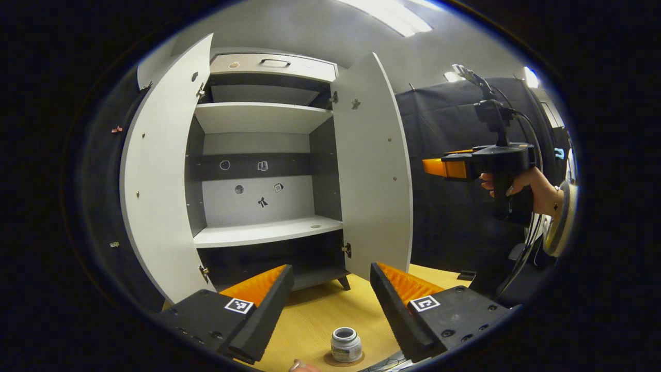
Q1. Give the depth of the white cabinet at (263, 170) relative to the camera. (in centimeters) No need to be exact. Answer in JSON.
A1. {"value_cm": 65}

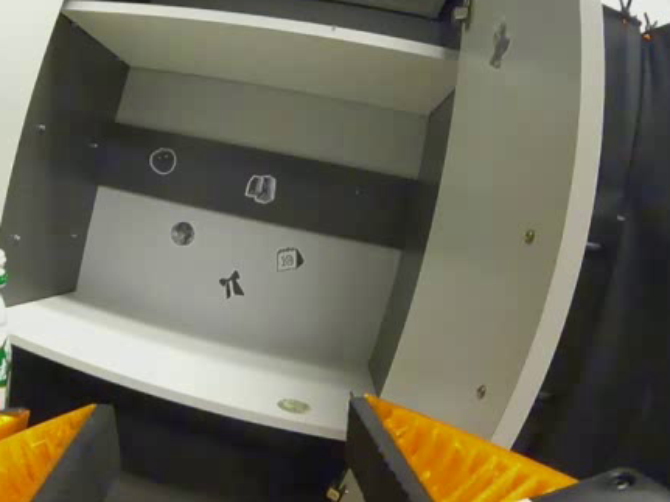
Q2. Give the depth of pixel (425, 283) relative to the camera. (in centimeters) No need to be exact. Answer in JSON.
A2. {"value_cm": 45}

